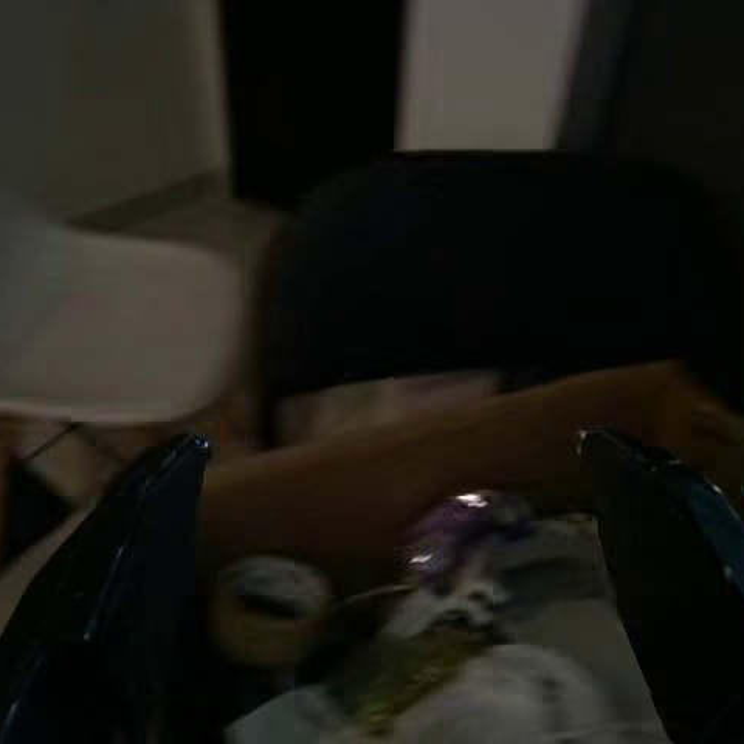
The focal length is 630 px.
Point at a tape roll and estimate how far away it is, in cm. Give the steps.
Position in the image: (270, 600)
Opposite edges: (249, 665), (285, 558)
Size in pixels = √((285 - 249)² + (665 - 558)²) = 113 px
Physical size ≈ 7.2 cm
Distance = focal length · physical size / size in pixels = 630 · 7.2 / 113 = 40.1 cm
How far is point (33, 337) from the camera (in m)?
0.857
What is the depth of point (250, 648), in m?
0.385
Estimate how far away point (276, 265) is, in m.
0.475
